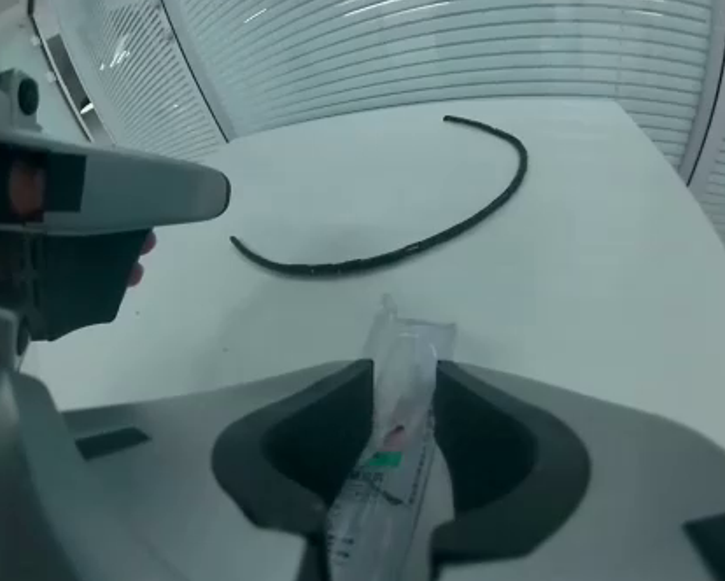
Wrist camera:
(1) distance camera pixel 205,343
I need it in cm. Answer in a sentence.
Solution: In camera coordinates, pixel 205,343 has a depth of 18.7 cm.
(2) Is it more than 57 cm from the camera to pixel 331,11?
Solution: No.
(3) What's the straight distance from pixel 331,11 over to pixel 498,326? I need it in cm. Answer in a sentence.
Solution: Pixel 331,11 and pixel 498,326 are 52.7 cm apart.
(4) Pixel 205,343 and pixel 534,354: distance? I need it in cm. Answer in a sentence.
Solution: Between pixel 205,343 and pixel 534,354, the distance is 20.8 cm.
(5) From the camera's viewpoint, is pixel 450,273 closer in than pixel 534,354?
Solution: No.
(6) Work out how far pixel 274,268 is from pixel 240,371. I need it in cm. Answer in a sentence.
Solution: Pixel 274,268 and pixel 240,371 are 8.0 cm apart.
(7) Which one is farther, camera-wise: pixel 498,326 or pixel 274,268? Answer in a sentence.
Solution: Between pixel 498,326 and pixel 274,268, the object deeper in the scene is pixel 274,268.
